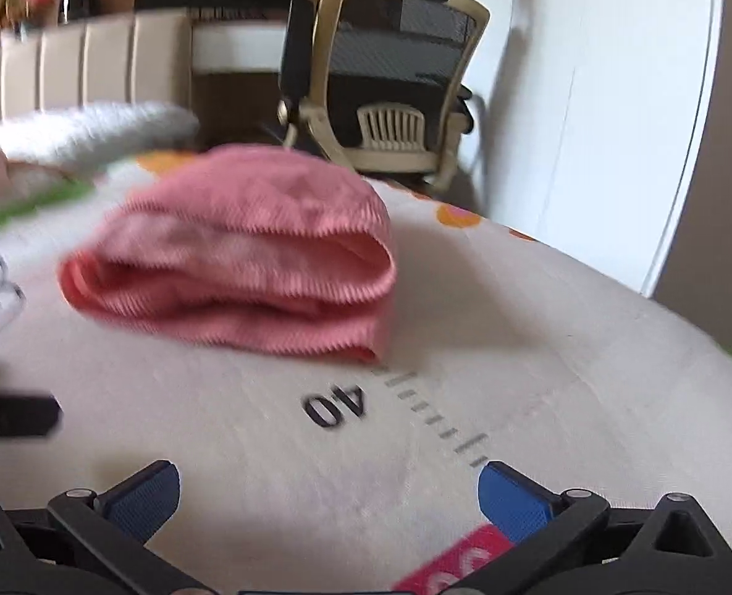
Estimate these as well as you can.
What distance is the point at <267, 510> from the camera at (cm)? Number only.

14.9

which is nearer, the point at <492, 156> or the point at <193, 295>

point at <193, 295>

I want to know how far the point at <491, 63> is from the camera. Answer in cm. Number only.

121.5

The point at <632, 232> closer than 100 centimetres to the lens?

yes

